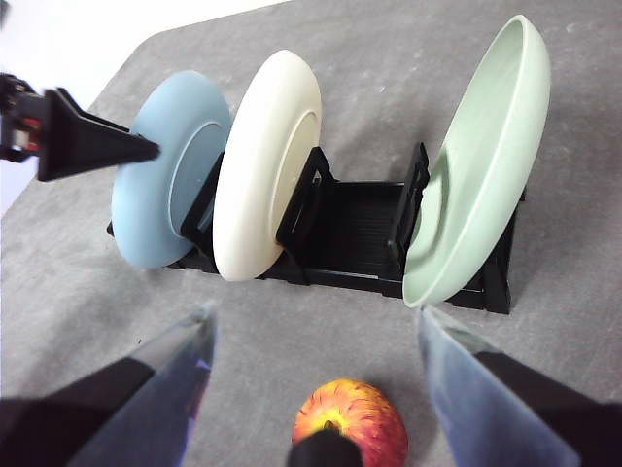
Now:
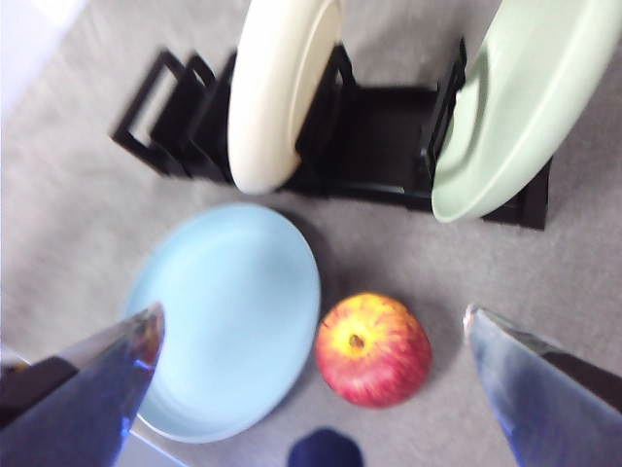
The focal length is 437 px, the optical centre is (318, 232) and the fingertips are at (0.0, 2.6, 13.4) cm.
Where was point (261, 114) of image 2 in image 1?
[242, 211]
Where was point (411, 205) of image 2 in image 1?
[386, 290]
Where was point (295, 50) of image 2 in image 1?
[273, 157]
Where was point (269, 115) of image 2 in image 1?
[249, 212]
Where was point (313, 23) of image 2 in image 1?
[289, 134]
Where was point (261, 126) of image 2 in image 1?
[242, 222]
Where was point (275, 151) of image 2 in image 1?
[256, 243]
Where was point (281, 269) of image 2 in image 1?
[265, 355]
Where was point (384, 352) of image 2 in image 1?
[356, 438]
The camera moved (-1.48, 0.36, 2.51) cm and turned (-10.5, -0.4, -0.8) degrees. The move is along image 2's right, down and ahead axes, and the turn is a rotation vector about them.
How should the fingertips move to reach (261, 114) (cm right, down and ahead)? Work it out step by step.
In image 1: (242, 211)
Lens distortion: small
Without the rotation = (242, 211) rotated by (10.5, 0.4, 0.8) degrees = (244, 128)
Parallax in x = 244 - 261 = -17 px
Pixels from centre = 244 - 318 = -74 px
Depth = (focal length * move right - pixels from centre * move ahead) / parallax = (437 * (-1.48) - (-74) * 2.51) / (-17) = (-646.76 - (-185.74)) / (-17) = -461.02 / (-17) = 27.1 cm
Right of the camera = (x - centre x) * depth / focal length = (261 - 318) * 27.1 / 437 = -3.5 cm
Down from the camera = (y - centre y) * depth / focal length = (114 - 232) * 27.1 / 437 = -7.3 cm
Offset = (right, down, depth) - fingertips = (-3.5, -7.3, 27.1) - (0.0, 2.6, 13.4) = (-3.5, -9.9, 13.7) cm
Between the fingers? no
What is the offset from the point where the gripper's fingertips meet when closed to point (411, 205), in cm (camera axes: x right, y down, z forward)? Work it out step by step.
In image 1: (386, 290)
Lens distortion: small
Without the rotation = (386, 290) rotated by (10.5, 0.4, 0.8) degrees = (388, 211)
Parallax in x = 388 - 411 = -23 px
Pixels from centre = 388 - 318 = 70 px
Depth = (focal length * move right - pixels from centre * move ahead) / parallax = (437 * (-1.48) - 70 * 2.51) / (-23) = (-646.76 - 175.7) / (-23) = -822.46 / (-23) = 35.8 cm
Right of the camera = (x - centre x) * depth / focal length = (411 - 318) * 35.8 / 437 = 7.6 cm
Down from the camera = (y - centre y) * depth / focal length = (205 - 232) * 35.8 / 437 = -2.2 cm
Offset = (right, down, depth) - fingertips = (7.6, -2.2, 35.8) - (0.0, 2.6, 13.4) = (7.6, -4.8, 22.4) cm
Between the fingers? no
